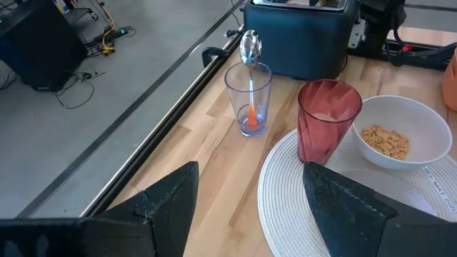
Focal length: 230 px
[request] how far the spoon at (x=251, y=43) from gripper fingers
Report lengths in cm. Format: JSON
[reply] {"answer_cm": 37.4}
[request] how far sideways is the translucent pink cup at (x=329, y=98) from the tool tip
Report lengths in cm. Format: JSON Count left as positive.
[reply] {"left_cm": -15.3}
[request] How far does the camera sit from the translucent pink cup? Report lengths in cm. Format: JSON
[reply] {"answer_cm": 38.2}
